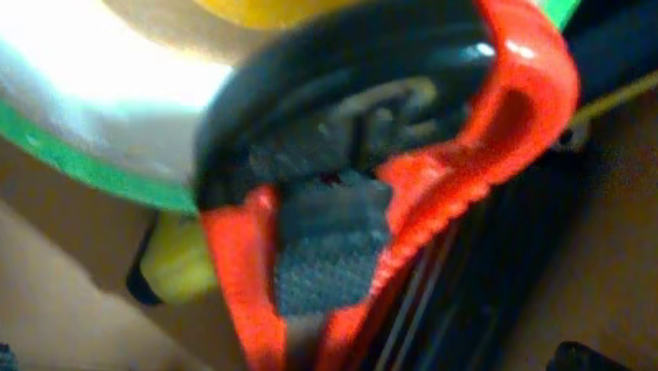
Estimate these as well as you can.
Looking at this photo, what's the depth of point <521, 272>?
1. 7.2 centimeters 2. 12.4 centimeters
2.
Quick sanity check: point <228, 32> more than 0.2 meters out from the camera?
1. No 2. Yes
1.
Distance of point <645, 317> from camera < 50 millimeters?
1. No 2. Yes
1.
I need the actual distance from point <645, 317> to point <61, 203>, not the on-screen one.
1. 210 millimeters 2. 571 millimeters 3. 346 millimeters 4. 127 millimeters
4.
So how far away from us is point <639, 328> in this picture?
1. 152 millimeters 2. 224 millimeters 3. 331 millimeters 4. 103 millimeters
4.
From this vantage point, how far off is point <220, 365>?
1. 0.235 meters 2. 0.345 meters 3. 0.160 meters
3.
